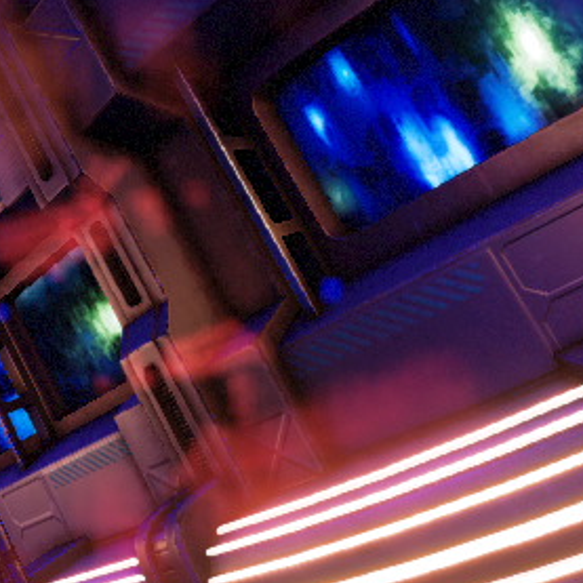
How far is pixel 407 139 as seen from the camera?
4.05 m

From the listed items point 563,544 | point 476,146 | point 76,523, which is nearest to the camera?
point 563,544

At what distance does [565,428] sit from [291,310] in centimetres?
161

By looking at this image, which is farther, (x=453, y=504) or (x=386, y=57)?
(x=386, y=57)

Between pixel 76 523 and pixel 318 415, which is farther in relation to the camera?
pixel 76 523

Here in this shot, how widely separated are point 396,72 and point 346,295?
52.5 inches

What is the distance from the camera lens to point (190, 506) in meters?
3.22

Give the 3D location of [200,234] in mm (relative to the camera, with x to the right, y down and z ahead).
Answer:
(-581, -345, 4126)

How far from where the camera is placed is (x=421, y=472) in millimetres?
2841

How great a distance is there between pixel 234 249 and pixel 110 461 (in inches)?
64.9

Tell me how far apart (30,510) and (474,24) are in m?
4.36

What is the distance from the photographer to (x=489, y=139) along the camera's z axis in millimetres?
3978

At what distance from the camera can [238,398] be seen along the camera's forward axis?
3572 mm

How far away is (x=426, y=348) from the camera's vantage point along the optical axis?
10.9 feet

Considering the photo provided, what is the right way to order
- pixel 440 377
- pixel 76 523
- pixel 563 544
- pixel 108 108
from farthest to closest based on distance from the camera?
pixel 76 523 > pixel 108 108 > pixel 440 377 > pixel 563 544

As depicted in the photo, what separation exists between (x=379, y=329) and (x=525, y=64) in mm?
1719

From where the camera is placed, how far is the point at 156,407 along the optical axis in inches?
142

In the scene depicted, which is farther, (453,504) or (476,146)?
(476,146)

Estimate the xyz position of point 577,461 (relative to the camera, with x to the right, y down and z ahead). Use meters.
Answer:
(0.95, 0.60, 2.61)

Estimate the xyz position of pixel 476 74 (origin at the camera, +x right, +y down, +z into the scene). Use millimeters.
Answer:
(945, -1170, 3993)

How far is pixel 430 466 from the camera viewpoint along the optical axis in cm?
285

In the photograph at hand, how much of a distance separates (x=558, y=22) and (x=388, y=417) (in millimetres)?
2328

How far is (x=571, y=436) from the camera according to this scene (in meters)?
2.67
